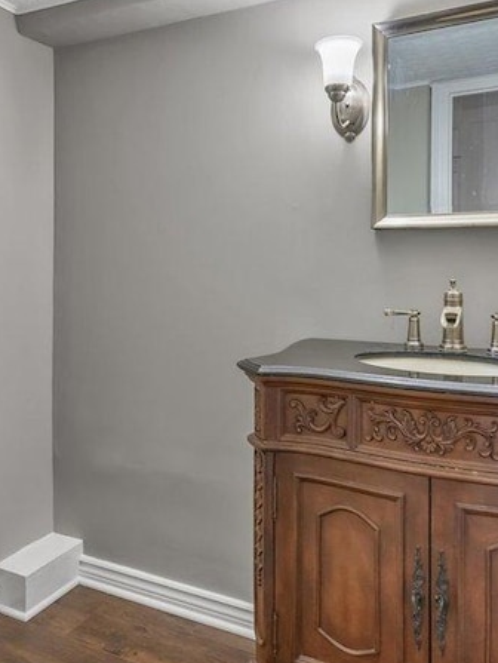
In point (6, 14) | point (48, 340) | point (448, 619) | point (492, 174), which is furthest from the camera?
point (48, 340)

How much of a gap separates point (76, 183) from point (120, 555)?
137cm

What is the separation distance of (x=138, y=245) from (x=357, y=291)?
803 millimetres

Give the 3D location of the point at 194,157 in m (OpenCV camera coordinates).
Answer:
(-0.19, -0.60, 1.96)

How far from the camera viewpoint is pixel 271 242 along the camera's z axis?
1.88m

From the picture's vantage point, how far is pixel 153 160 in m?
2.03

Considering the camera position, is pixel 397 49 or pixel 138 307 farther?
pixel 138 307

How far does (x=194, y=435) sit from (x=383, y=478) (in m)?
0.93

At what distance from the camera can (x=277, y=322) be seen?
1.91 m

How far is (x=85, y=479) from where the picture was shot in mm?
2307

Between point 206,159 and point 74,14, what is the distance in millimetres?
667

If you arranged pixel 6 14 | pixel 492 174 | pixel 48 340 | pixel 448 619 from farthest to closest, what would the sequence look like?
pixel 48 340 > pixel 6 14 > pixel 492 174 > pixel 448 619

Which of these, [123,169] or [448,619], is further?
[123,169]

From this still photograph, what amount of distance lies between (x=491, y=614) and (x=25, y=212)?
5.94ft

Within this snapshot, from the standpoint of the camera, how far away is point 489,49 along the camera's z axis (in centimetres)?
153

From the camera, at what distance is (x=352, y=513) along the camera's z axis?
1.32m

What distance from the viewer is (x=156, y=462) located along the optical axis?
2.16 metres

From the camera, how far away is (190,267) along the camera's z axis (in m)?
2.02

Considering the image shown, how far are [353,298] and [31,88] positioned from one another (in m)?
1.39

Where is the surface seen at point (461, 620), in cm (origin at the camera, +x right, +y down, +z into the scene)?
(40, 54, 124)

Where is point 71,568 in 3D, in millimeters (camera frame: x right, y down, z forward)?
(-652, 845, 2304)

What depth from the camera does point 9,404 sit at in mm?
2118

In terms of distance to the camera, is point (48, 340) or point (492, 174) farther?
point (48, 340)
